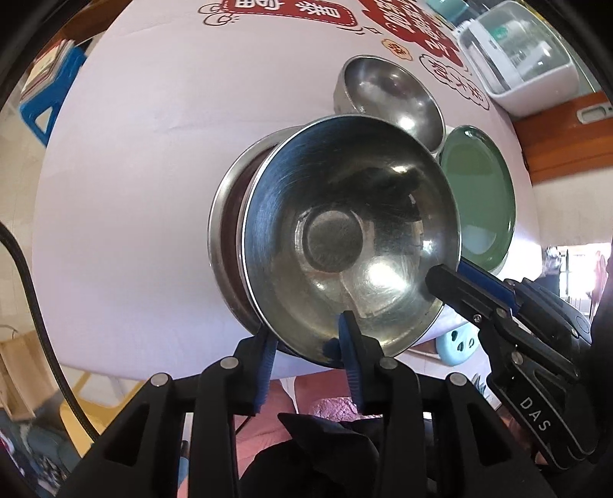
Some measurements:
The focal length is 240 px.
The camera's distance to point (230, 215) comes out to 12.2 centimeters.
In the depth comparison of point (266, 304) and point (474, 139), the closer one is point (266, 304).
Going straight from point (444, 346) to point (230, 215) covers 71.9 centimeters.
distance from point (266, 304) to point (334, 301) is roughly 4.8 centimeters
Weighing point (370, 132) against point (444, 346) for camera distance, the nearer is point (370, 132).
